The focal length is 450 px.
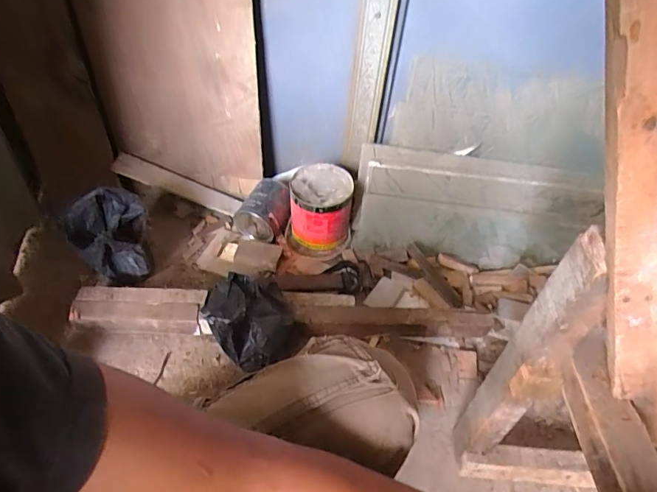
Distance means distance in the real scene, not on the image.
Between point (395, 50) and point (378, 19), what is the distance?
3.71 inches

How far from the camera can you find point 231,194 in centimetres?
121.1

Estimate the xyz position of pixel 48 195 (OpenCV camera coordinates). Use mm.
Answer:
(-728, -130, 1178)

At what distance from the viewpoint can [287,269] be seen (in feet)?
3.476

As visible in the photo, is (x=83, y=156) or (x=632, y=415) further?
(x=83, y=156)

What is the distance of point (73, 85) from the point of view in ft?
3.414

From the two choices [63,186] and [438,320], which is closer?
[438,320]

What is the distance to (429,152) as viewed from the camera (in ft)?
3.596

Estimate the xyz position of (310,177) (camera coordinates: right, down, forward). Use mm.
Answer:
(-42, -166, 1089)

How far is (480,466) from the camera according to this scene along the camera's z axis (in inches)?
29.36

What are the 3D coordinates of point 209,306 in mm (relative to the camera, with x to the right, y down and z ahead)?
(-216, 110, 812)

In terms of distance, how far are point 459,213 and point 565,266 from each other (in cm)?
62.7

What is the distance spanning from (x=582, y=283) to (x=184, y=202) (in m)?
0.987

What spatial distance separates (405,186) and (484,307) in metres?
0.344

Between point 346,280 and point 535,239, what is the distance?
1.651 feet

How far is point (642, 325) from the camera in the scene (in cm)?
41.8

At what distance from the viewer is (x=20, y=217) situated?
112.5cm

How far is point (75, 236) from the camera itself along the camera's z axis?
2.857 feet

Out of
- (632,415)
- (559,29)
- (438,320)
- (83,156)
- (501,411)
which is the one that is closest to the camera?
(632,415)

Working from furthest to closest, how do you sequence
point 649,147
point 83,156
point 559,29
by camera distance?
point 83,156
point 559,29
point 649,147

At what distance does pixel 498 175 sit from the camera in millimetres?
1102

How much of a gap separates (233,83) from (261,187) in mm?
248
